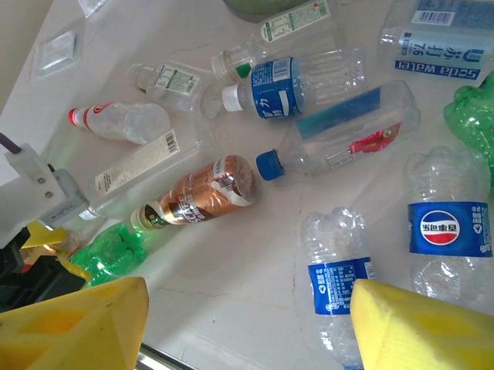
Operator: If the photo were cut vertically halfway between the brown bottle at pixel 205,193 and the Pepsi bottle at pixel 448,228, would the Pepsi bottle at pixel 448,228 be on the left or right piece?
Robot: right
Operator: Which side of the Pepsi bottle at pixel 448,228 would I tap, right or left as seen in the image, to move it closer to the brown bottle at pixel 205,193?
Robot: right
